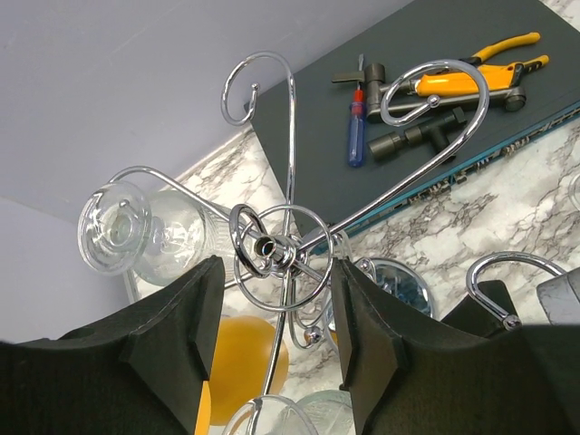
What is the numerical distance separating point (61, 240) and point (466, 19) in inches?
28.92

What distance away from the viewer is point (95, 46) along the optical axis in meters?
0.444

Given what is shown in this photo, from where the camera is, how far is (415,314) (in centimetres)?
8.7

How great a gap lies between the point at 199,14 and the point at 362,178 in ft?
1.013

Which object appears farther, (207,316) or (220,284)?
(220,284)

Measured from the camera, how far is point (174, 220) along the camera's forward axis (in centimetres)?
21.8

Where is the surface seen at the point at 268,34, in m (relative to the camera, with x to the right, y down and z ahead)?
(-0.037, -0.283, 0.533)

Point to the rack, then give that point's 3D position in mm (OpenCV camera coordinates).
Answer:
(273,247), at (-9, 12, 160)

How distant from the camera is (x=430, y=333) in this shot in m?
0.072

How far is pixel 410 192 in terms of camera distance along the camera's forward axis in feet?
1.510

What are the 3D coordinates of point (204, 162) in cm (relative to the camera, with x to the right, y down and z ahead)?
(-16.5, -11.0, 66.0)

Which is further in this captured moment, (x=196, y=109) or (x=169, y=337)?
(x=196, y=109)

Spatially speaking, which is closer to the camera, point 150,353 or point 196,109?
point 150,353

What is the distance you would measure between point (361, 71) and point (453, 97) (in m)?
0.145

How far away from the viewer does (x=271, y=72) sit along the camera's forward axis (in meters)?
0.585

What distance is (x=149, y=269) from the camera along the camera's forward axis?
0.212 m

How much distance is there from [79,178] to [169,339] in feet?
1.996

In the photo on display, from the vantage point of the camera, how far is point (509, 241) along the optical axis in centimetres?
44.0
